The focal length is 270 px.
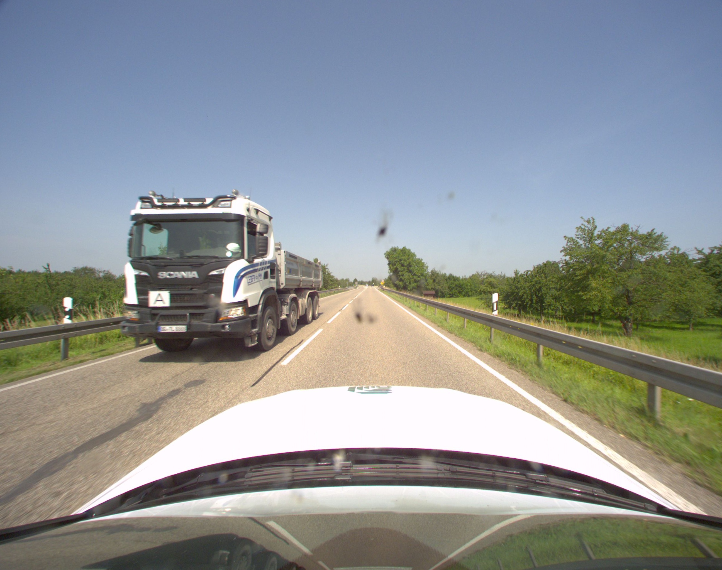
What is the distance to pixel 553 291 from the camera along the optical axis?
3083 cm

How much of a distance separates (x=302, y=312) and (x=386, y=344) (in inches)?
154

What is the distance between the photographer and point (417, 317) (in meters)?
12.2

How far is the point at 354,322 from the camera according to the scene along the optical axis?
34.9 ft

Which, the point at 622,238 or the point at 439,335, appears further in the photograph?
the point at 622,238

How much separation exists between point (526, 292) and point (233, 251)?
1350 inches

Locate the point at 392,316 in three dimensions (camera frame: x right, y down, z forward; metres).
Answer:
(1.21, 1.54, 12.57)

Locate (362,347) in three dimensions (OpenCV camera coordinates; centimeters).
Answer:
(-9, 152, 646)

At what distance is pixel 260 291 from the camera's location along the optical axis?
6204 mm

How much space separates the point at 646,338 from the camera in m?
22.5

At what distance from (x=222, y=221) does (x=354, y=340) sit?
4344 mm

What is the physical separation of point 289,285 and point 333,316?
4.51 m

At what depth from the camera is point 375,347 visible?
21.4ft

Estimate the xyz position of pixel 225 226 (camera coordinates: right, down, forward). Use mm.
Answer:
(-3232, -1287, 6218)

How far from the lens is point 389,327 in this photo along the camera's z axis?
948cm

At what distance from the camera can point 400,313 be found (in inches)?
548

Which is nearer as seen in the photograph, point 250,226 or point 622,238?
point 250,226

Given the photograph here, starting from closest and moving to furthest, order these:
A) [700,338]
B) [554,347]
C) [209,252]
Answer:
[554,347], [209,252], [700,338]

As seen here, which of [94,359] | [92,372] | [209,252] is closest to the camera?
[92,372]

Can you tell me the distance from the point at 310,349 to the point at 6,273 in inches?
417

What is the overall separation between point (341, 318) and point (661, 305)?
2940 centimetres

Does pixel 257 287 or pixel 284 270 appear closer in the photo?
pixel 257 287

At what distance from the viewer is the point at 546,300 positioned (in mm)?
31622
